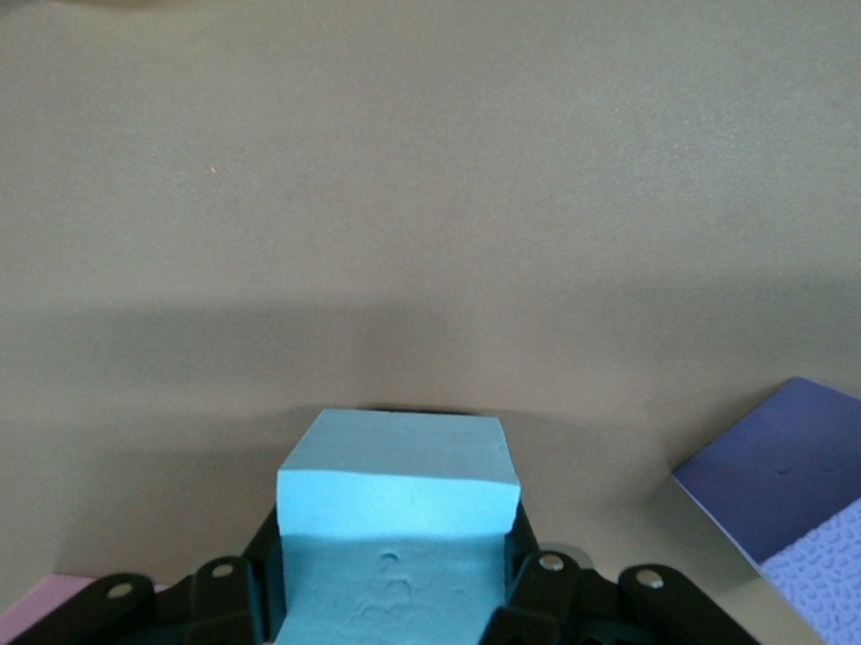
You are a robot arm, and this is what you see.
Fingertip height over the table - 0.04 meters
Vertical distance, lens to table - 0.19 meters
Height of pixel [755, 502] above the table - 0.04 meters
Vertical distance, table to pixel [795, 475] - 0.04 meters
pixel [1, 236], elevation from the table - 0.00 meters
